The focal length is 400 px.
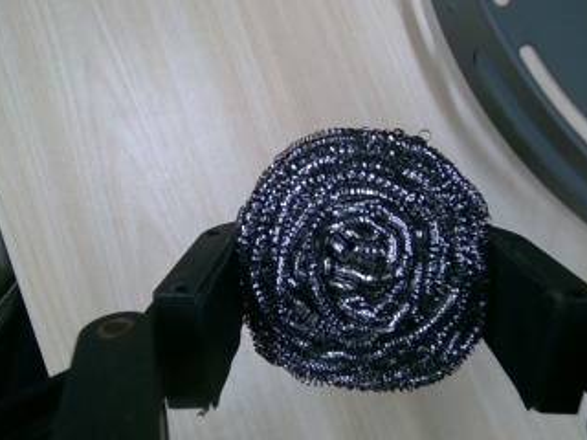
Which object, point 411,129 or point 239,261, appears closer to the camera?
point 239,261

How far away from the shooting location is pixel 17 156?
20.3 centimetres

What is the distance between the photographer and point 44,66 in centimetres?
20.3

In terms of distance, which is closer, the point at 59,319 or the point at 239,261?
the point at 239,261

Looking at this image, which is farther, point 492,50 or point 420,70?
point 420,70

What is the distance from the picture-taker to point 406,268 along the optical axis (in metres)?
0.067

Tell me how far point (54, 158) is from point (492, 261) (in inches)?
8.01

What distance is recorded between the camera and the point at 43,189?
201 millimetres

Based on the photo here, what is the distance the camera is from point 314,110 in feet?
0.616

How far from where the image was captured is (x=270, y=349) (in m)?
0.074

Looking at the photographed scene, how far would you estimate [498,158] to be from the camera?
17.7 centimetres

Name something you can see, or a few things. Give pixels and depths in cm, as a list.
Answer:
- steel-wool scourer [364, 263]: 6.7 cm
- pale wooden table [114, 110]: 19.8 cm

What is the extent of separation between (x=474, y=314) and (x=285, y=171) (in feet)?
0.140

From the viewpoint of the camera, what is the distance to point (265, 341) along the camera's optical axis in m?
0.074

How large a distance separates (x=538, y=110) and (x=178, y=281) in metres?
0.144

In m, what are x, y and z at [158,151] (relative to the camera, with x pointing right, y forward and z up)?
(-0.064, 0.196, 0.033)

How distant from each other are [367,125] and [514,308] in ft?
0.428

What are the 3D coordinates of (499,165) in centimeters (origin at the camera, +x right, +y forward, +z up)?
(9.5, 17.7, 2.5)
